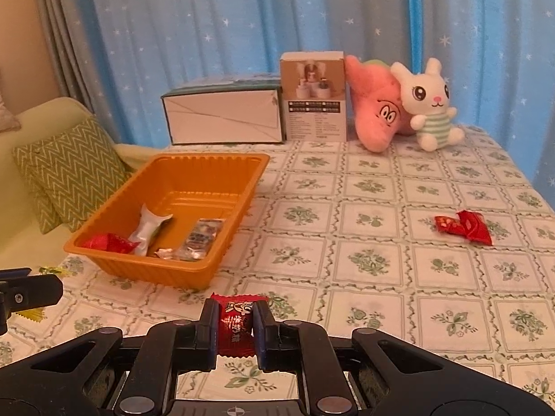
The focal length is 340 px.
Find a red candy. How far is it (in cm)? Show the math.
Location: (234, 309)
Endpoints: (237, 357), (239, 295)
Size in pixels = √((239 - 237)² + (357 - 295)²) = 62 px
Real size ≈ 2.4 cm
Depth = focal length × real size / size in pixels = 340 × 2.4 / 62 = 13.2 cm
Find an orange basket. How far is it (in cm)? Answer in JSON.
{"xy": [189, 187], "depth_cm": 58.8}
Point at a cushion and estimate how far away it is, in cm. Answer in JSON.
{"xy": [77, 168], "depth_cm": 121.2}
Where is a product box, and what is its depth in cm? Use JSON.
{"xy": [312, 77], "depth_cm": 62.2}
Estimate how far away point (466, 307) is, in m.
0.302
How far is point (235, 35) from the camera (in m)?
0.940
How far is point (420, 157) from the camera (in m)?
0.583
